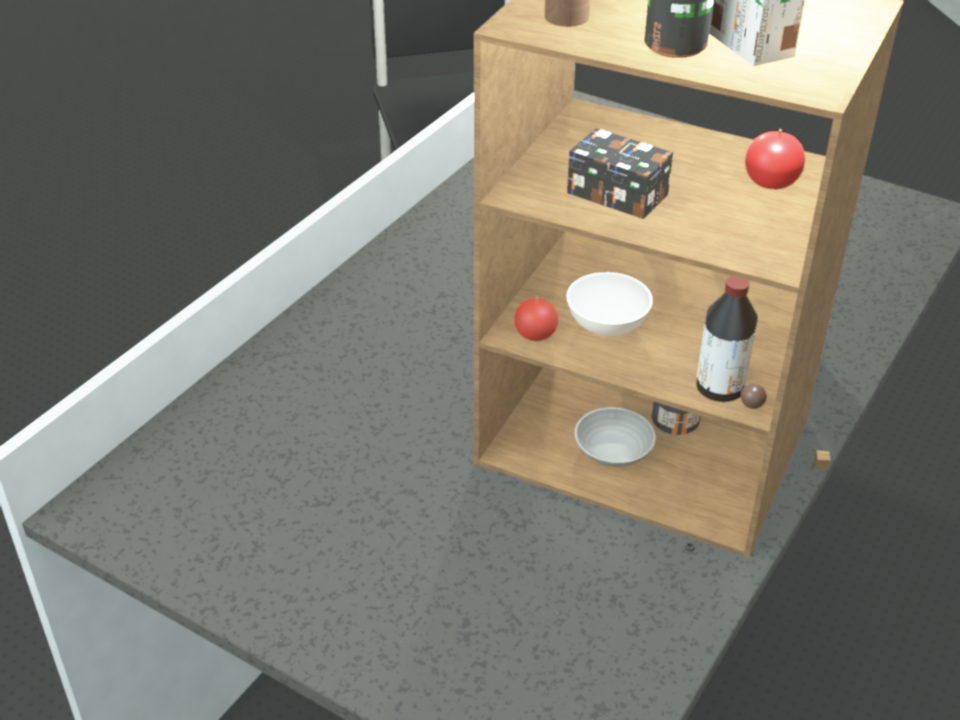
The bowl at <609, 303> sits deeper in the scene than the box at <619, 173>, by 0.8 ft.
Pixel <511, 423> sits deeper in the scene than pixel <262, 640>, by 1.0 ft.
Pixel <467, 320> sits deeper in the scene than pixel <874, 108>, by 2.0 ft.
